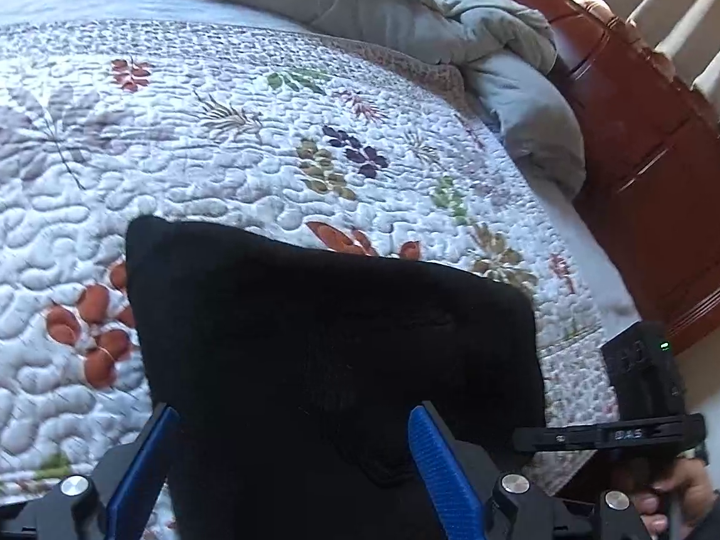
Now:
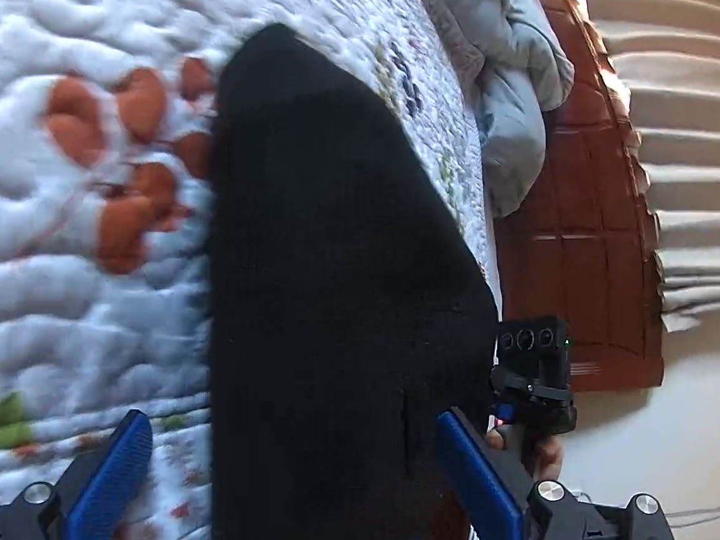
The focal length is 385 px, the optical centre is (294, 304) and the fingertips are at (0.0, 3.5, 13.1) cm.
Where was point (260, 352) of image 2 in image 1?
[195, 413]
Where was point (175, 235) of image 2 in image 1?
[131, 361]
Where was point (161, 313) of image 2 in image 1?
[133, 404]
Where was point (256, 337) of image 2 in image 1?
[190, 404]
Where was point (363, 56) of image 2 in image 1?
[277, 167]
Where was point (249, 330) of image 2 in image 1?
[186, 401]
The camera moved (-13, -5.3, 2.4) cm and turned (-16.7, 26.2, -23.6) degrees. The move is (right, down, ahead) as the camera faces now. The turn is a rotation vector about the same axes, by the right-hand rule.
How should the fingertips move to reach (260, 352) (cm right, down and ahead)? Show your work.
In image 1: (195, 413)
Lens distortion: small
Corrected for the turn = (195, 413) rotated by (16.7, -26.2, 23.6) degrees = (-50, 209)
Disparity in x = -50 − 260 = -310 px
Pixels from centre = -50 − 294 = -344 px
Depth = (focal length × move right − pixels from centre × move ahead) ÷ disparity = (385 × (-13) − (-344) × 2.4) ÷ (-310) = (-5005 − (-825.6)) ÷ (-310) = -4179.4 ÷ (-310) = 13.5 cm
Right of the camera = (x − centre x) × depth ÷ focal length = (260 − 294) × 13.5 ÷ 385 = -1.2 cm
Down from the camera = (y − centre y) × depth ÷ focal length = (352 − 304) × 13.5 ÷ 385 = 1.7 cm
Offset = (right, down, depth) − fingertips = (-1.2, 1.7, 13.5) − (0.0, 3.5, 13.1) = (-1.2, -1.8, 0.4) cm
Is that point where the fingertips would close? maybe
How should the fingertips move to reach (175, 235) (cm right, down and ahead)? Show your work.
In image 1: (131, 361)
Lens distortion: small
Corrected for the turn = (131, 361) rotated by (16.7, -26.2, 23.6) degrees = (-145, 98)
Disparity in x = -145 − 175 = -320 px
Pixels from centre = -145 − 294 = -439 px
Depth = (focal length × move right − pixels from centre × move ahead) ÷ disparity = (385 × (-13) − (-439) × 2.4) ÷ (-320) = (-5005 − (-1053.6)) ÷ (-320) = -3951.4 ÷ (-320) = 12.3 cm
Right of the camera ≈ -4.0 cm
Down from the camera ≈ -2.3 cm
Offset = (right, down, depth) − fingertips = (-4.0, -2.3, 12.3) − (0.0, 3.5, 13.1) = (-4.0, -5.8, -0.8) cm
Is that point where the fingertips would close? no
